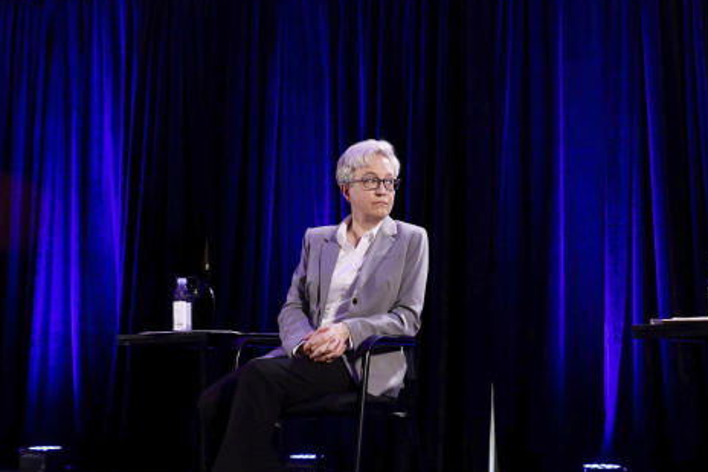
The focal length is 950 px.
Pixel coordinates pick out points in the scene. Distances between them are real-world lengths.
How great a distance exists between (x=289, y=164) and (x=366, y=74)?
1.89 ft

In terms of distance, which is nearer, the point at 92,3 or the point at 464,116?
the point at 464,116

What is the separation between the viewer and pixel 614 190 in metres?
4.09

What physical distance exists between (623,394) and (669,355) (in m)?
0.26

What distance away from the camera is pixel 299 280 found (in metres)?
3.00

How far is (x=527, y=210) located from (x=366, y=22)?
1240 millimetres

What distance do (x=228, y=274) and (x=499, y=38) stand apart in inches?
67.3

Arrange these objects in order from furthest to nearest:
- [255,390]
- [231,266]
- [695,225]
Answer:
[231,266]
[695,225]
[255,390]

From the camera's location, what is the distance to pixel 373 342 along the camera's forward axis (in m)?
2.47

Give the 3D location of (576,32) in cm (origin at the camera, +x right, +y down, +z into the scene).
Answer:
(100, -91, 429)

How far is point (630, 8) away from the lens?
13.8 feet

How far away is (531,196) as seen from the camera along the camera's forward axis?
13.8ft

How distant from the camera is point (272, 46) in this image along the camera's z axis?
488 centimetres

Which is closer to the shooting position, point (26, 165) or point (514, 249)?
point (514, 249)

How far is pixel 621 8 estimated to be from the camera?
13.9 feet

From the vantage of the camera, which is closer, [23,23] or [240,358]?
[240,358]

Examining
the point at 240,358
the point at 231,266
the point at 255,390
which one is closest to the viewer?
the point at 255,390

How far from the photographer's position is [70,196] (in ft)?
17.1

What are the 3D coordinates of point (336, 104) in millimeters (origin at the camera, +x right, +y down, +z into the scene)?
(-79, -629, 4681)

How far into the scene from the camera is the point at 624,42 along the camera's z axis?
4.19m

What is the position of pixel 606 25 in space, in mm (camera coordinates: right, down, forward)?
(1125, -930, 4241)

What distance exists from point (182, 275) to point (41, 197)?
0.99 meters

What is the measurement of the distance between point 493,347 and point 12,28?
3.31 m
